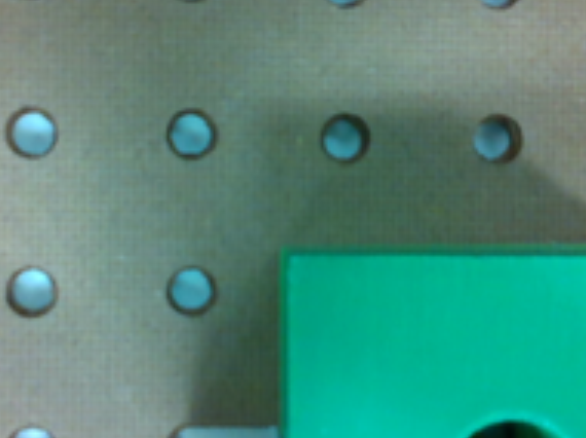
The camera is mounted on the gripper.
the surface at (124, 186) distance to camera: 15cm.
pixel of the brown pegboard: (47, 214)
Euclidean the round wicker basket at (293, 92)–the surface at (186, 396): No round wicker basket visible.
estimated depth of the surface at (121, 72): 15cm.
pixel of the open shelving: No open shelving in view.
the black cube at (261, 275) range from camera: No black cube visible.
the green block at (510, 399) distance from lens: 5cm.
